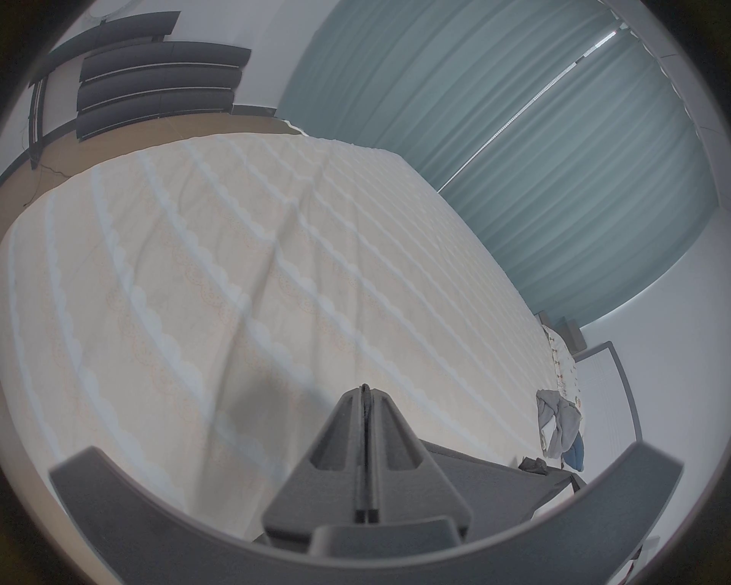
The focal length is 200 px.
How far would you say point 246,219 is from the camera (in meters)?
0.219

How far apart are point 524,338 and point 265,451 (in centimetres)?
91.7

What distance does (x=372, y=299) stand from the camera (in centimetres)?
27.4

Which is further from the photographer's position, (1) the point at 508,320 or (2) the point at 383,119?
(2) the point at 383,119

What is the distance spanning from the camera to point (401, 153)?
1.231 m

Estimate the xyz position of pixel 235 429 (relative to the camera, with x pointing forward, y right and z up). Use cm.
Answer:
(11.7, -10.0, -10.5)

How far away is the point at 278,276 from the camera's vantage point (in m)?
0.208

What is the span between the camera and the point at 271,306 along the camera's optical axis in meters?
0.187

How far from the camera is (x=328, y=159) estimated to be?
0.428 meters

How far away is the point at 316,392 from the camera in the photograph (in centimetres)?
17.0

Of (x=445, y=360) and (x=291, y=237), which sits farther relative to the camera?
(x=445, y=360)

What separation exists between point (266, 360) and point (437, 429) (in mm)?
230

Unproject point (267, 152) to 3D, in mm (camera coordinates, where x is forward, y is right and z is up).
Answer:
(309, -187, 272)

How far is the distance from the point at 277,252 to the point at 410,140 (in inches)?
57.08

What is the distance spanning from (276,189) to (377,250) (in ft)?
0.636

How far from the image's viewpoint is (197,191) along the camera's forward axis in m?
0.190

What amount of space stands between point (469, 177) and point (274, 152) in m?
1.283

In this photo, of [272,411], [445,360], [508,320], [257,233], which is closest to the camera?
[272,411]

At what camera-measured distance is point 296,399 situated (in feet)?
0.515

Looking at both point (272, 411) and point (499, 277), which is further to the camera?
point (499, 277)

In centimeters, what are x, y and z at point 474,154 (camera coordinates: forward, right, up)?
(102.6, 72.5, 90.6)

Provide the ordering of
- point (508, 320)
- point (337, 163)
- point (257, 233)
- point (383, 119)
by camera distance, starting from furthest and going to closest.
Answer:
point (383, 119) → point (508, 320) → point (337, 163) → point (257, 233)

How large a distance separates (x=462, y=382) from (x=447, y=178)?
4.436 feet
